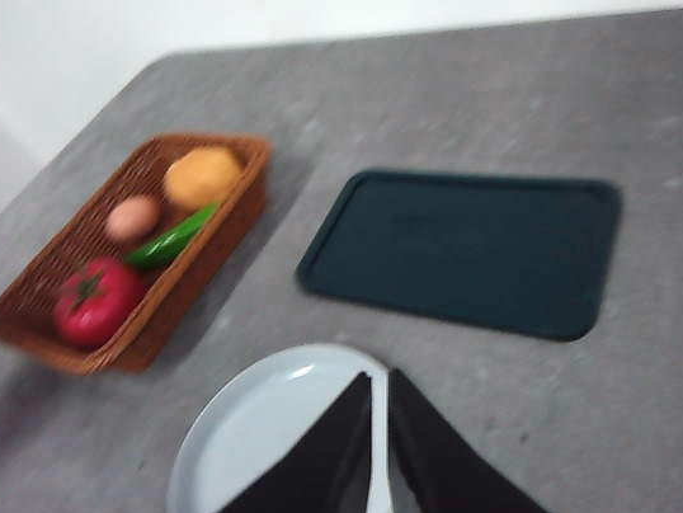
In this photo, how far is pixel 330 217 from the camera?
574 mm

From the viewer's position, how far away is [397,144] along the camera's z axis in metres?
0.623

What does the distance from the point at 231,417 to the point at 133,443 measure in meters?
0.094

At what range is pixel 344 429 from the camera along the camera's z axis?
0.095m

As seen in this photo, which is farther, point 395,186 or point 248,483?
point 395,186

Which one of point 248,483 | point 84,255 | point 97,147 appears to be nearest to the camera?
point 248,483

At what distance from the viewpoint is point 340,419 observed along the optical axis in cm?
9.9

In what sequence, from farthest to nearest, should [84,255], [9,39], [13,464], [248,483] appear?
1. [9,39]
2. [84,255]
3. [13,464]
4. [248,483]

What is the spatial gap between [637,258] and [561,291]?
0.212 ft

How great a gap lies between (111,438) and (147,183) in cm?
29.3

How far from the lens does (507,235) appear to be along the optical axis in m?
0.483

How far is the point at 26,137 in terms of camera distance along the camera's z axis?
54.43 inches

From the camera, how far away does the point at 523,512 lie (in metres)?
0.071

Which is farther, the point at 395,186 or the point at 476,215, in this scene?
the point at 395,186

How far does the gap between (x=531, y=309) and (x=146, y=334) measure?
1.076 feet

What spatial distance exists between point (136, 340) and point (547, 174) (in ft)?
1.293

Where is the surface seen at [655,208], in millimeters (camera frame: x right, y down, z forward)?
(254, -39, 450)

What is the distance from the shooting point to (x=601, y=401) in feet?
1.214

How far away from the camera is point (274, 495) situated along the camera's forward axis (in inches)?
3.04

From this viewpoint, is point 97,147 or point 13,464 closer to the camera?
point 13,464

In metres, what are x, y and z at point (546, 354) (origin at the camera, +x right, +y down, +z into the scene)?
(0.147, 0.071, 0.404)

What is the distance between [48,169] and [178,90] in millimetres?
223

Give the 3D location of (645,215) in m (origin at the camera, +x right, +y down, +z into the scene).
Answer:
(0.245, -0.033, 0.450)
